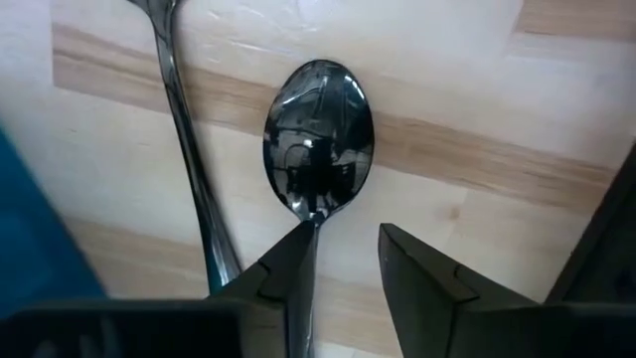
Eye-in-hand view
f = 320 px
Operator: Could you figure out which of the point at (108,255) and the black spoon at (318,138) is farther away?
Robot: point at (108,255)
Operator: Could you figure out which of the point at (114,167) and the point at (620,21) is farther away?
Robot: point at (114,167)
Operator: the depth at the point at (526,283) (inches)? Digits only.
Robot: 5.5
